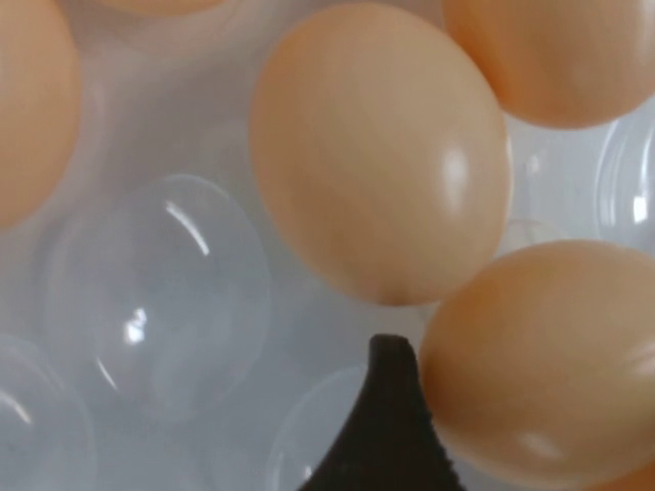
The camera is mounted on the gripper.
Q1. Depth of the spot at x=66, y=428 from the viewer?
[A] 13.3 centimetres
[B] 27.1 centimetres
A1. A

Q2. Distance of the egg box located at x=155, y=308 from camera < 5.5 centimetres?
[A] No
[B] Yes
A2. A

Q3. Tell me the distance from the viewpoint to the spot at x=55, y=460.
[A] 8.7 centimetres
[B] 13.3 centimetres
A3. B

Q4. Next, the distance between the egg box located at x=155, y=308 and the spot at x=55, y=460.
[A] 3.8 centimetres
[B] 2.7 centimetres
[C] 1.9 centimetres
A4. A

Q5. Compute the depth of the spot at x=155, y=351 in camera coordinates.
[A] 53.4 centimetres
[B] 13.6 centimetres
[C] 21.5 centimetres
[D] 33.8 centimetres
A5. B

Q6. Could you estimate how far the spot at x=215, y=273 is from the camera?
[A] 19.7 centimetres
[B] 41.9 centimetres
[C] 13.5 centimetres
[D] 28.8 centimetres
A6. C

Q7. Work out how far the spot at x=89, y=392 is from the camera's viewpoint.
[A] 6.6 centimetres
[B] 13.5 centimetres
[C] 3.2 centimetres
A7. B

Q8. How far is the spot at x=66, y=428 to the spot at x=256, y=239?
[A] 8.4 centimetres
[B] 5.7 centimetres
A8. B

